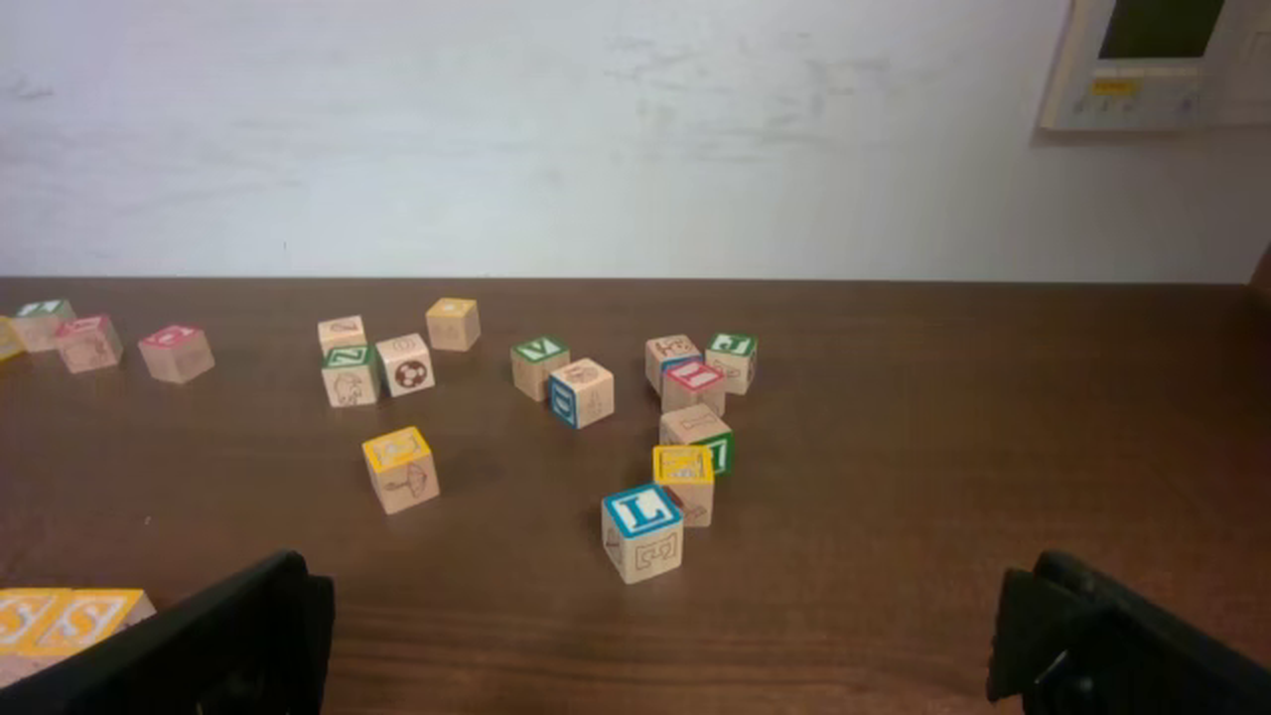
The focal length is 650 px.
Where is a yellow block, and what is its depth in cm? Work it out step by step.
Pixel: (390, 449)
Endpoints: (368, 458), (423, 440)
Apparent size = sqrt((423 - 368)**2 + (458 - 440)**2) = 58 px
True size ~ 2.9 cm
Depth = focal length * true size / apparent size = 650 * 2.9 / 58 = 32.5 cm
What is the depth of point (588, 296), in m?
0.59
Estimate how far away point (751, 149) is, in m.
0.56
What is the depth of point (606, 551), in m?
0.32
